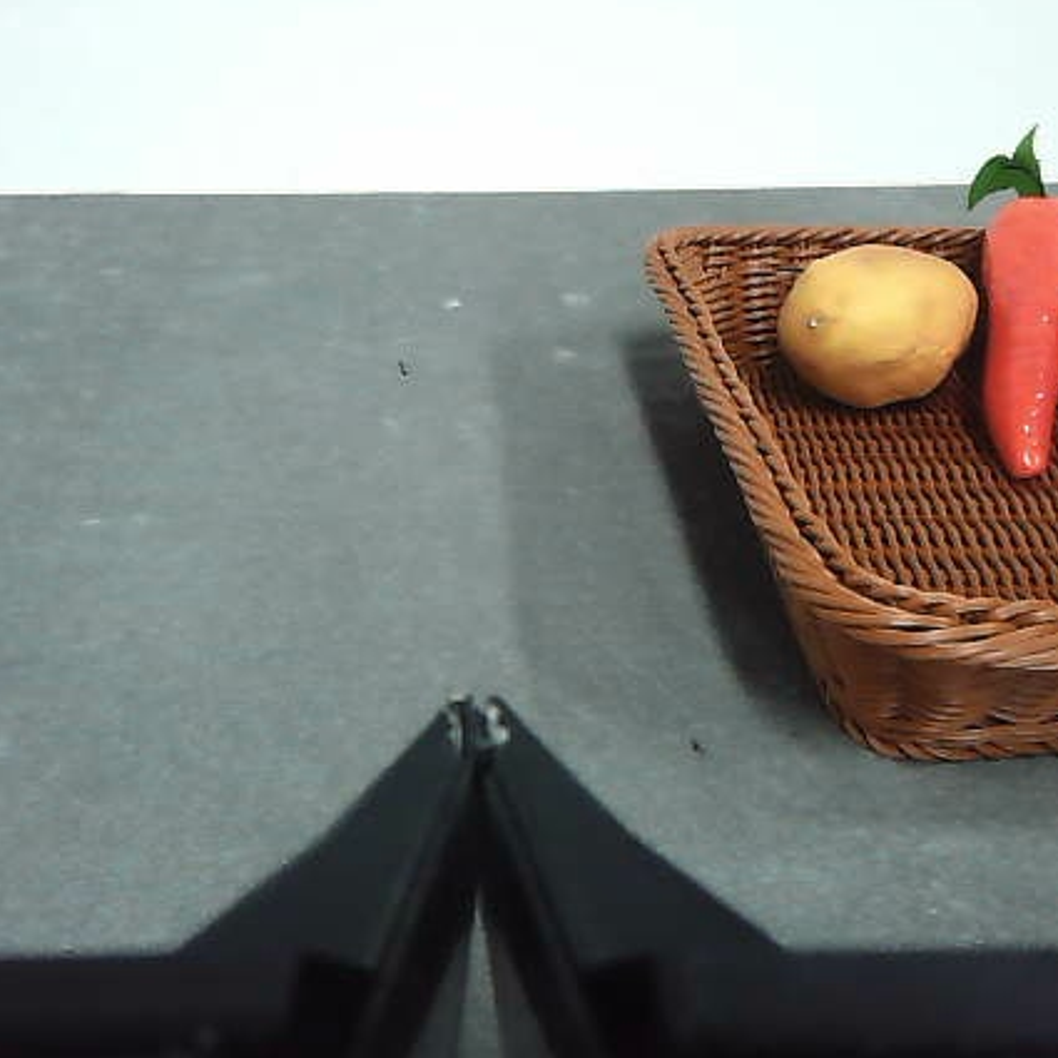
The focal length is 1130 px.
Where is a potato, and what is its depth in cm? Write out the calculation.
Position in the image: (875, 317)
Endpoints: (789, 296), (959, 352)
Apparent size = √((959 - 789)² + (352 - 296)²) = 179 px
True size ≈ 6.7 cm
Depth = focal length × true size / apparent size = 1130 × 6.7 / 179 = 42.3 cm
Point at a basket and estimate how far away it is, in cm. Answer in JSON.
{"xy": [987, 616], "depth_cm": 25.4}
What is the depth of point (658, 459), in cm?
43.5
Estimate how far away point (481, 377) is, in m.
0.497
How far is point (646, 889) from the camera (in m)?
0.087
